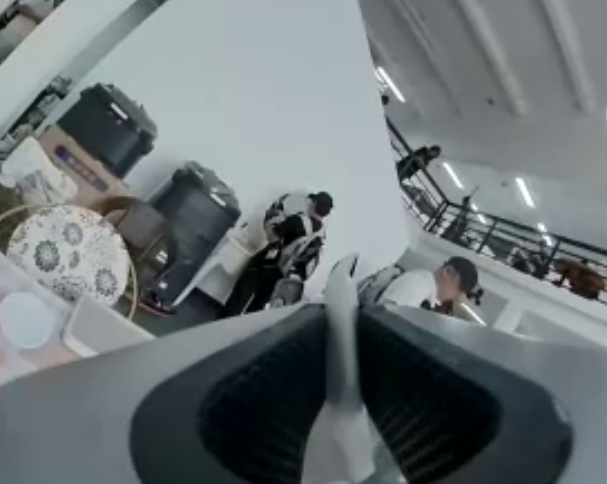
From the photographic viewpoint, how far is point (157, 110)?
2.628 meters

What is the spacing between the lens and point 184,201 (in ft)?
7.631

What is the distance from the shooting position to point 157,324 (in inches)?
99.40

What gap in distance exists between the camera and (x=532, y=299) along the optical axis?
4439mm

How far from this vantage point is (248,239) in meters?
3.332

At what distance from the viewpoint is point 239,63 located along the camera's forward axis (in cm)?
275.4

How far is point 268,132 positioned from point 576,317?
4.559m

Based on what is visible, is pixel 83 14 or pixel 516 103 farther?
pixel 516 103

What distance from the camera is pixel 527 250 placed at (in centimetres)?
507.5

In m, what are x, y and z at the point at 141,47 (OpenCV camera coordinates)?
(-1.417, -1.550, 2.397)

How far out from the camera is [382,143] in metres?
3.707

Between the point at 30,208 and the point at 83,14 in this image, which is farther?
the point at 83,14

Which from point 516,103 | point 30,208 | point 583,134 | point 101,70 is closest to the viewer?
point 30,208

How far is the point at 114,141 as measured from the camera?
195.5cm

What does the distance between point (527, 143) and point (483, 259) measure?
2.808m

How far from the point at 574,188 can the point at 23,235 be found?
7681 mm

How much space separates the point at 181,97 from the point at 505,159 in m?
6.320

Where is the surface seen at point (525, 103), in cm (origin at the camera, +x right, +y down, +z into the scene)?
(456.4, -261.3, 562.4)

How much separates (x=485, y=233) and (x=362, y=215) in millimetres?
3401

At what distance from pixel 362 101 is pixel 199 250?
231.5cm

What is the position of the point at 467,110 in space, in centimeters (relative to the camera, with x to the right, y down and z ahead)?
(375.7, -286.1, 671.2)

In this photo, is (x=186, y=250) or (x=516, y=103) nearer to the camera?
(x=186, y=250)

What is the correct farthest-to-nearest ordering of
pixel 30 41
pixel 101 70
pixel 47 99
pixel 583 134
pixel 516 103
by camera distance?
pixel 516 103
pixel 583 134
pixel 47 99
pixel 101 70
pixel 30 41
